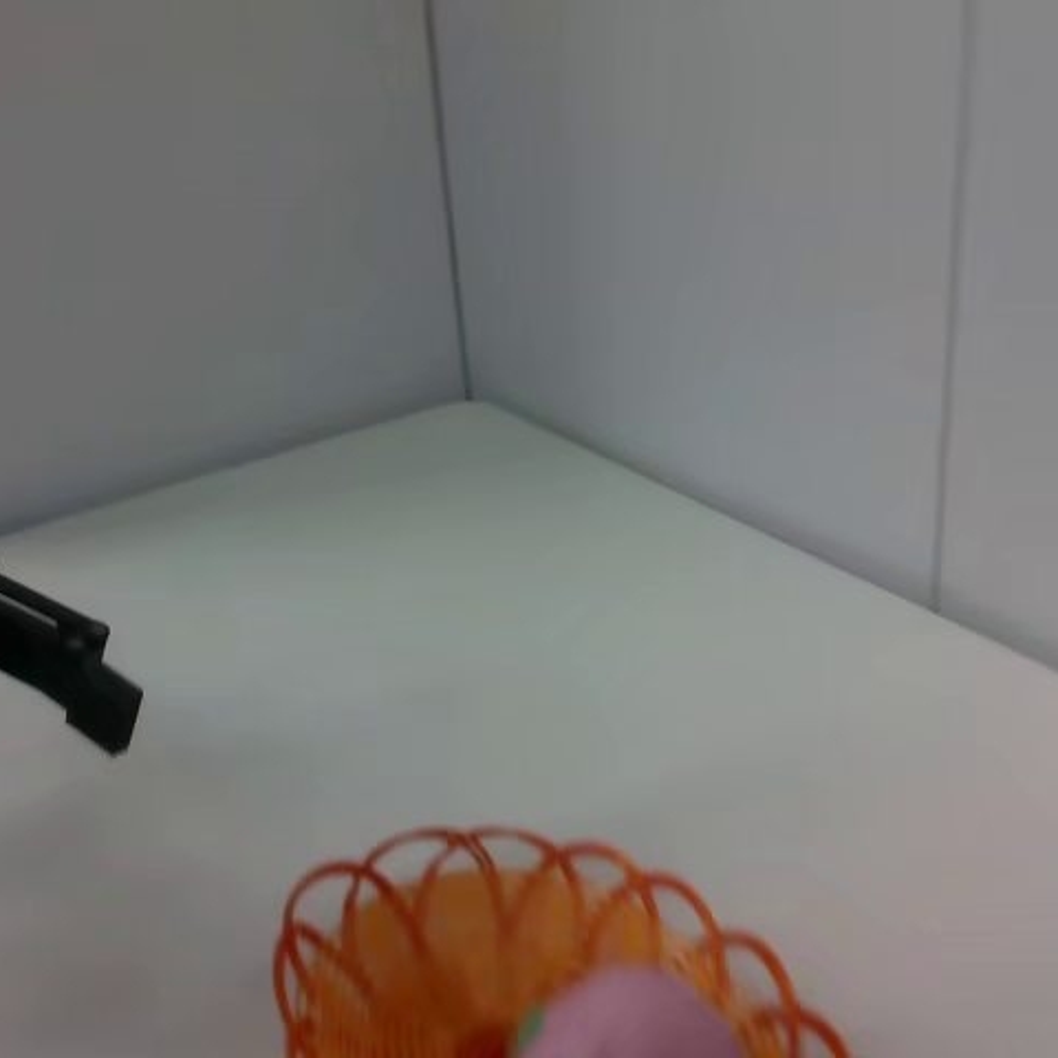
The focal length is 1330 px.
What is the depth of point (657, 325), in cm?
69.4
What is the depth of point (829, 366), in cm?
58.9
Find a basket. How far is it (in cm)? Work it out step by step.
Location: (400, 929)
Opposite edges: (276, 943), (765, 943)
Size in pixels = 765 - 276 = 489 px
Physical size ~ 14.3 cm
Depth = focal length * physical size / size in pixels = 1330 * 14.3 / 489 = 38.9 cm
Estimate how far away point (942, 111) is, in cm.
49.7
